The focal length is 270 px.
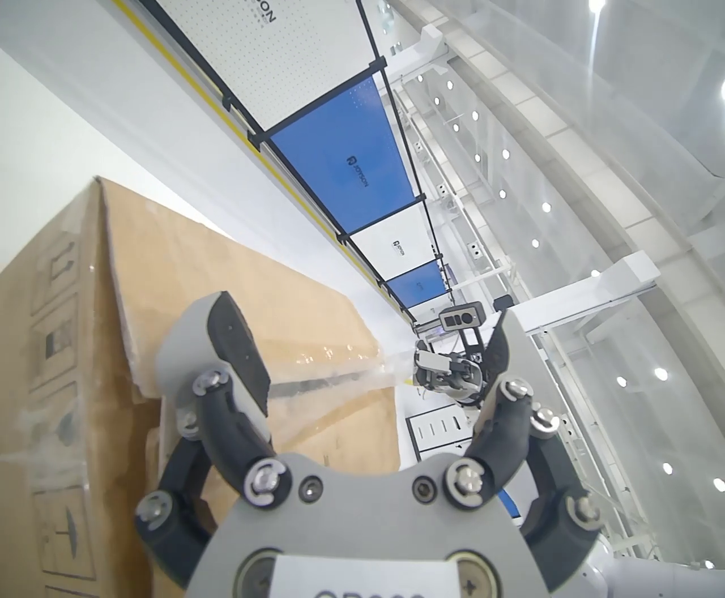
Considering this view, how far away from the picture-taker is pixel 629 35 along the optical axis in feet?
13.823

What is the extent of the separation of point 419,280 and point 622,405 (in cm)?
702.7

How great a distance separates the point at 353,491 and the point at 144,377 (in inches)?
3.87

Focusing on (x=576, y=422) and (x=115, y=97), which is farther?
(x=576, y=422)

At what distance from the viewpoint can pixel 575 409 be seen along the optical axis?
7.040 meters

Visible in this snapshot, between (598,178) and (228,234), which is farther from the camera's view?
(598,178)

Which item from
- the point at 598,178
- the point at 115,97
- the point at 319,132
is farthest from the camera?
the point at 598,178

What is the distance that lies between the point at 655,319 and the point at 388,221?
6562 mm

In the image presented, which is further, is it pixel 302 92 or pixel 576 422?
pixel 576 422

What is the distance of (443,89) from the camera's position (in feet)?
28.525

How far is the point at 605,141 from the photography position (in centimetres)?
571.2

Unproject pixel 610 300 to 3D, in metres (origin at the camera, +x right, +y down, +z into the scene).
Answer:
(5.280, 0.031, 5.683)

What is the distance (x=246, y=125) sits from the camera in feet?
6.737

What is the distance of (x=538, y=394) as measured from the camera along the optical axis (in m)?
0.078

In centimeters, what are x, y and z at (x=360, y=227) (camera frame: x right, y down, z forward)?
(-9.7, -86.6, 325.5)

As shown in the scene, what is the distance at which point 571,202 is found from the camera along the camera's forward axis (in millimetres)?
6724

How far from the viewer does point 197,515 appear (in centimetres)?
7.1

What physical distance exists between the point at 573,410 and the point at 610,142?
22.240 feet

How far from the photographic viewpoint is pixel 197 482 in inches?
2.90

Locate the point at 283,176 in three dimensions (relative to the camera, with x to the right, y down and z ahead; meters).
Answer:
(-0.774, -1.114, 2.418)

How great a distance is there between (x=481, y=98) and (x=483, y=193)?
2770 millimetres

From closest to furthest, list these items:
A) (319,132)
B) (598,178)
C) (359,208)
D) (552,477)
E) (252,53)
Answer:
(552,477) < (252,53) < (319,132) < (359,208) < (598,178)

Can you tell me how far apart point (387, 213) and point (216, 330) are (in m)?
3.243
